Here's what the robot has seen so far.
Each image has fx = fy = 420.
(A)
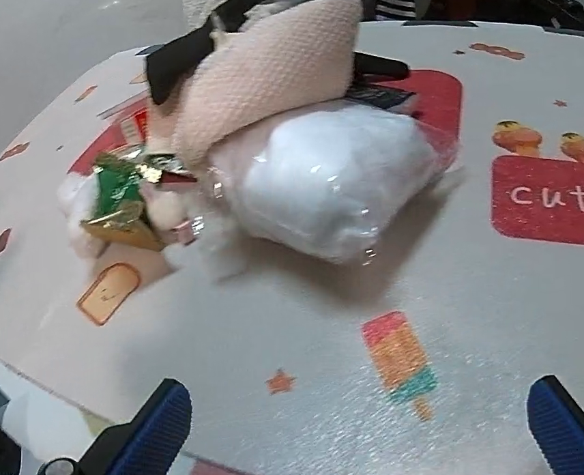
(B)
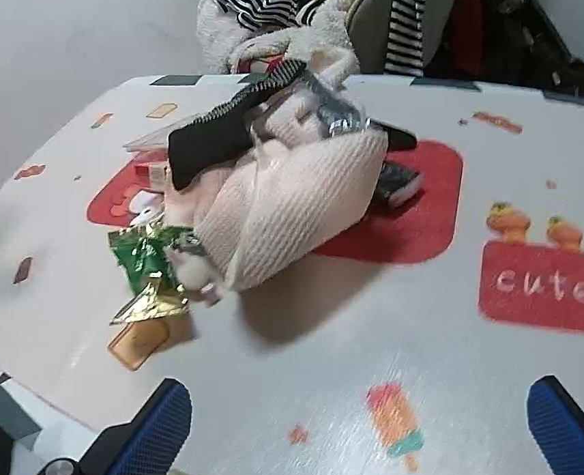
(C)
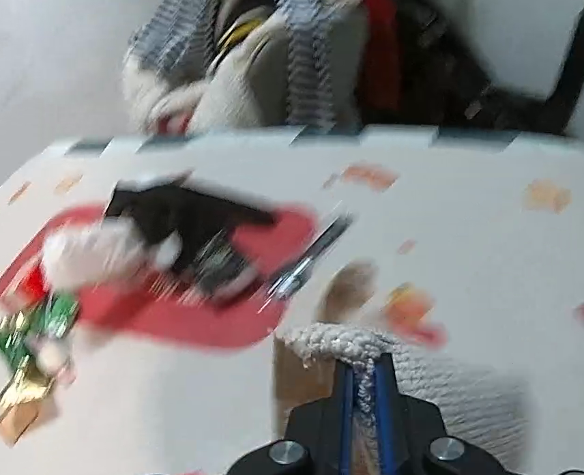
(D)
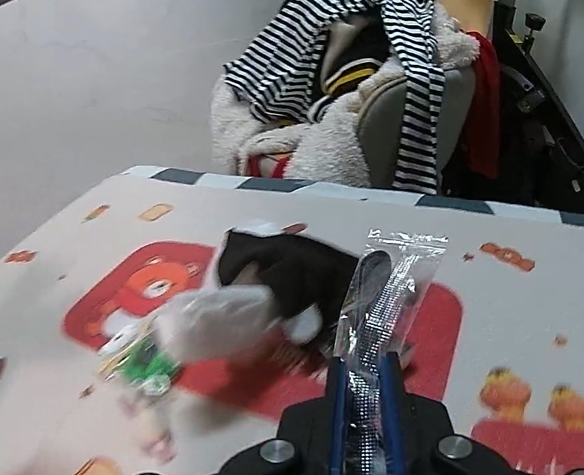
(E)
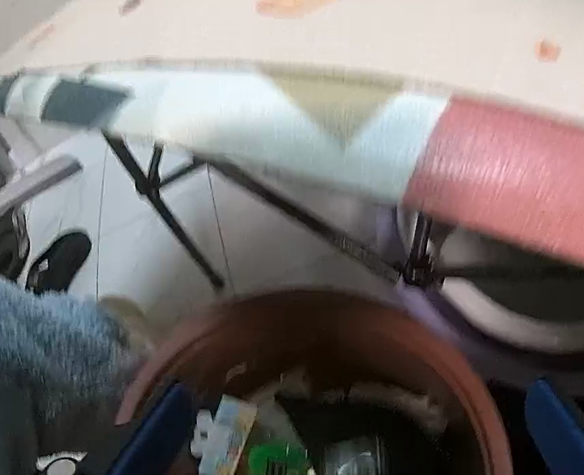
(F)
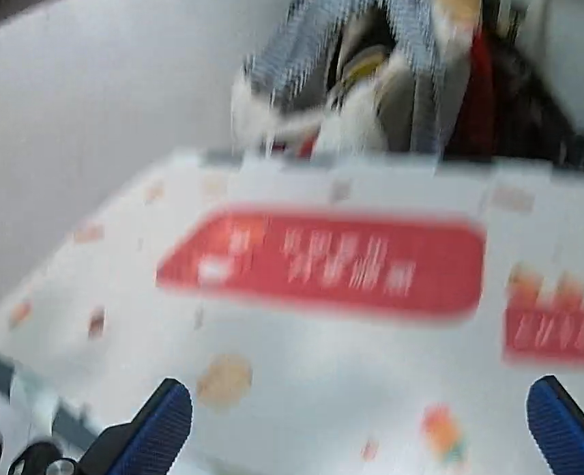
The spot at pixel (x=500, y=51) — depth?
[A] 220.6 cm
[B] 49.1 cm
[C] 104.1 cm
C
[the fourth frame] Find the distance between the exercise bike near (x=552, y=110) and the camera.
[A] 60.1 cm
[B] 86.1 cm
B
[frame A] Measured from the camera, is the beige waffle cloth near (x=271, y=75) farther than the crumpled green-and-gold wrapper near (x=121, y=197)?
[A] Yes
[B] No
B
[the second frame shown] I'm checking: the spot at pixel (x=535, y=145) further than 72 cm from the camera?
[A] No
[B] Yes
A
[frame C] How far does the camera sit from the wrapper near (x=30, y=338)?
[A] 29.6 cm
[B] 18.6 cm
A
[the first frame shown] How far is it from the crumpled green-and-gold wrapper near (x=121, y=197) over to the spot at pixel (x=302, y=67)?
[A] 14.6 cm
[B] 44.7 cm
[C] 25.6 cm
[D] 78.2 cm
A
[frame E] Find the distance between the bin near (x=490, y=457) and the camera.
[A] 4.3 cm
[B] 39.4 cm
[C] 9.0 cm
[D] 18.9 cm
D
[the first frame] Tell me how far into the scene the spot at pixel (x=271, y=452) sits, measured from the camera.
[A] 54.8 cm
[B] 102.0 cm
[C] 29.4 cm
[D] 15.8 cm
D
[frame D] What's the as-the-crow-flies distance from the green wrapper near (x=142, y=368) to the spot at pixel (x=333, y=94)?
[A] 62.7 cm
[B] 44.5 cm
A
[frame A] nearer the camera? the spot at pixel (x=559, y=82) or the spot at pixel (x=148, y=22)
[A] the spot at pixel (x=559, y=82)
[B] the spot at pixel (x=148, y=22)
A
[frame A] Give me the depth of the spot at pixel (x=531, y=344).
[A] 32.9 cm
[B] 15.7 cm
B
